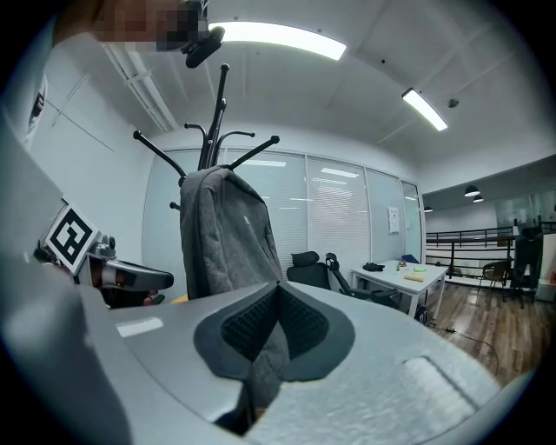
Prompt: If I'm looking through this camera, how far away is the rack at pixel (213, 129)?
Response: 305 mm

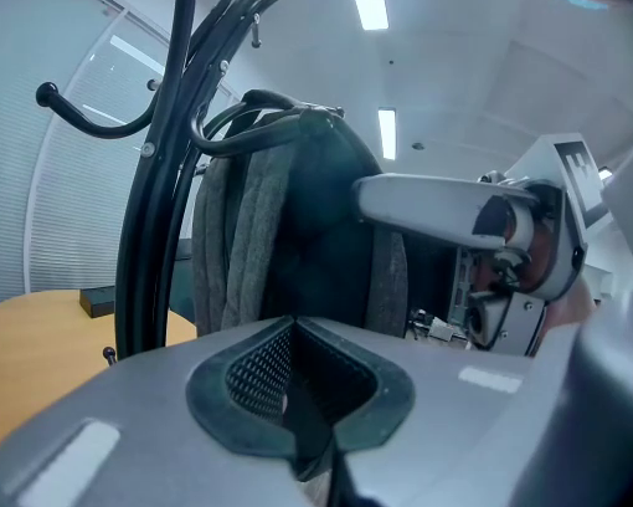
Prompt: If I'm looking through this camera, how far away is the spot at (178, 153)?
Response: 107 mm

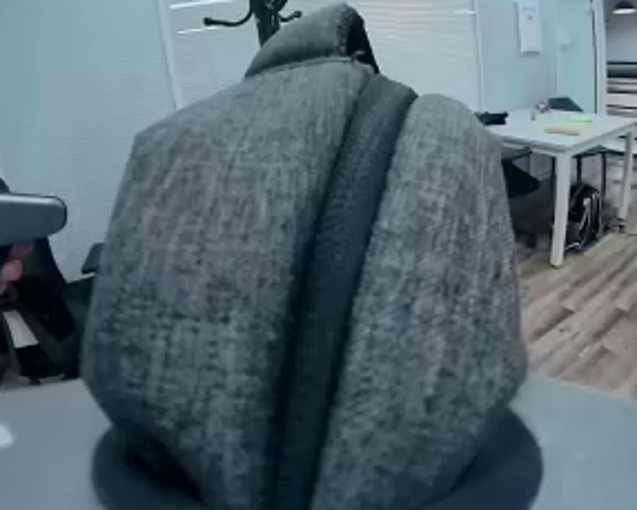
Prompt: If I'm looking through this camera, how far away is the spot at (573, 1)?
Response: 2059 mm

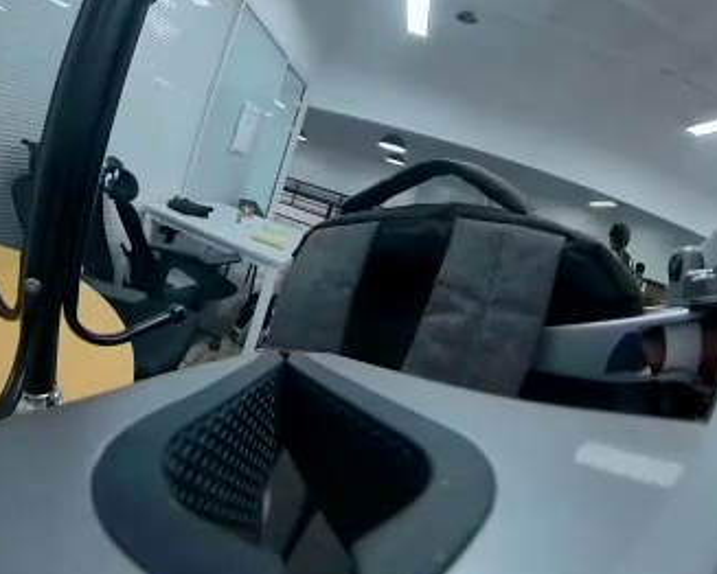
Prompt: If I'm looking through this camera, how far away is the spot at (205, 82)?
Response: 1678 mm

